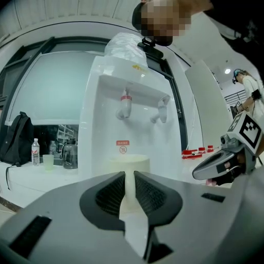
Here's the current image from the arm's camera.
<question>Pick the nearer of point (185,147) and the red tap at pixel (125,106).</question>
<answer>The red tap at pixel (125,106)</answer>
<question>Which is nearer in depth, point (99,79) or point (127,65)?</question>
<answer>Point (99,79)</answer>
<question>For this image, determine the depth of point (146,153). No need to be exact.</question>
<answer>21 cm</answer>
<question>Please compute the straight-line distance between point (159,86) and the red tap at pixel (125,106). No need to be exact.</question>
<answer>16 cm</answer>
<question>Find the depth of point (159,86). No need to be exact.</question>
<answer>23 cm</answer>
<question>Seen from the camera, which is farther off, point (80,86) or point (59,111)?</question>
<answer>Point (80,86)</answer>
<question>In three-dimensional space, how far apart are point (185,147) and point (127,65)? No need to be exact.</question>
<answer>138 cm</answer>
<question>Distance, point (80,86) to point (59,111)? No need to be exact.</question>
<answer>37 cm</answer>
